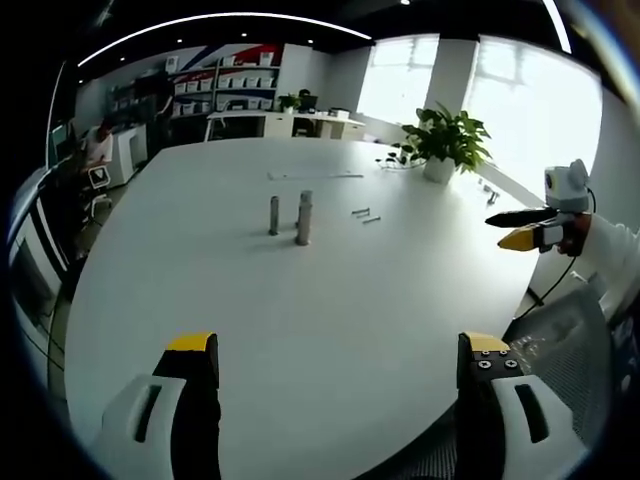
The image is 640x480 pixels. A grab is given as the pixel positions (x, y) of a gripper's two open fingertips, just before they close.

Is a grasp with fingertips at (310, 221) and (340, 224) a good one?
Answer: No

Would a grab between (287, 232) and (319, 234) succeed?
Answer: No

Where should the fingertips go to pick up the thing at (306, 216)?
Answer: [[291, 214], [316, 216]]

